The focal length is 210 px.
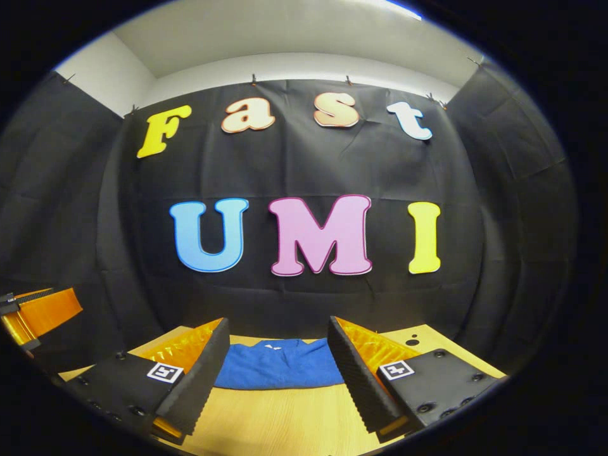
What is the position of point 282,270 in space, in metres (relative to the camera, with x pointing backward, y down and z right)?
(-0.705, 0.173, -0.073)

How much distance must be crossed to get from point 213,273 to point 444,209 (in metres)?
1.008

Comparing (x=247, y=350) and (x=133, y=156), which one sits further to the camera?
(x=133, y=156)

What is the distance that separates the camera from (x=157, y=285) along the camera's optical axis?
70.4 centimetres

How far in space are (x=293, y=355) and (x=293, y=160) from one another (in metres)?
0.804

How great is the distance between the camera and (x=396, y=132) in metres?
0.769

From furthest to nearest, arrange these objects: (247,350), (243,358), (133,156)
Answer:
(133,156) → (247,350) → (243,358)

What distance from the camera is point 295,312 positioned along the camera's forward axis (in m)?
0.709

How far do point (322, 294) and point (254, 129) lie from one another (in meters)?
0.802

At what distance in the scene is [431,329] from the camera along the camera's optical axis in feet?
2.147

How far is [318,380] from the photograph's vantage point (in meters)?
0.408

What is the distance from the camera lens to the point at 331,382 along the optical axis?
1.300 ft

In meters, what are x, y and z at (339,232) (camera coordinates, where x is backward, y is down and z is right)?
(-0.703, 0.018, 0.126)

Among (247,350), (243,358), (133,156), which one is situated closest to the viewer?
(243,358)

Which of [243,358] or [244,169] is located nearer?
[243,358]

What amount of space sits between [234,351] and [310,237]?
1.794 ft

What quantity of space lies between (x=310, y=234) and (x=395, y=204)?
1.166ft

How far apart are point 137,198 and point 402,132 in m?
1.272

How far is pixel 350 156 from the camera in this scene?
0.747 metres

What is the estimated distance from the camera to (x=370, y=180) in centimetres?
73.3

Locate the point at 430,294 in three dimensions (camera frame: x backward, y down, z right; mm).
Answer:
(-704, 310, 556)

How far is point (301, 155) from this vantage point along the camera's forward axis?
29.03 inches

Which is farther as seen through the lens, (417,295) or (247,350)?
(417,295)
